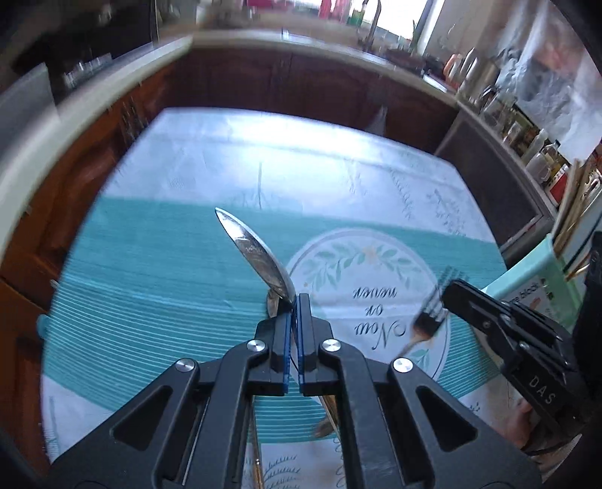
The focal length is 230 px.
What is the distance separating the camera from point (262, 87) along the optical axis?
67.1 centimetres

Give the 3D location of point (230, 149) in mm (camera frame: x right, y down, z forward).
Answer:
(-92, -124, 301)

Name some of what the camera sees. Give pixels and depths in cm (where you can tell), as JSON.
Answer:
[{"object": "large shiny steel spoon", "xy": [256, 252], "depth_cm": 10.8}, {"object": "pale mint tableware box", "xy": [527, 278]}, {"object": "steel fork", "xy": [429, 320], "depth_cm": 20.5}]

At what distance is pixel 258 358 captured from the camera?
0.238 feet

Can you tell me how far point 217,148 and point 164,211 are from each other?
12.9 centimetres

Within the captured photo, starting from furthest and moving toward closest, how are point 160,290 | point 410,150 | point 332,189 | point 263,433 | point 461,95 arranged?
point 461,95
point 410,150
point 332,189
point 160,290
point 263,433

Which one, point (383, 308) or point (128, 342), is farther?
point (383, 308)

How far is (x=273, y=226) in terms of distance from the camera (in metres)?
0.24

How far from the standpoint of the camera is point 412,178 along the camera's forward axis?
354 mm

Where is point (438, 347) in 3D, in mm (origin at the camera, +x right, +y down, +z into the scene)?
(150, 116, 187)

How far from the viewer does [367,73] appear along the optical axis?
2.076ft

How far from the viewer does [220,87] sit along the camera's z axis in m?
0.65

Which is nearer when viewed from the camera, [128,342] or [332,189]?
[128,342]

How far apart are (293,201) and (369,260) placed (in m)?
0.11

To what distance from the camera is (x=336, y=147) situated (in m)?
0.35

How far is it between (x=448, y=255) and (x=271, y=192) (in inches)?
9.80

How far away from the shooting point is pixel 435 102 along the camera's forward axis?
697 millimetres

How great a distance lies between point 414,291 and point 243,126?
13.61 inches
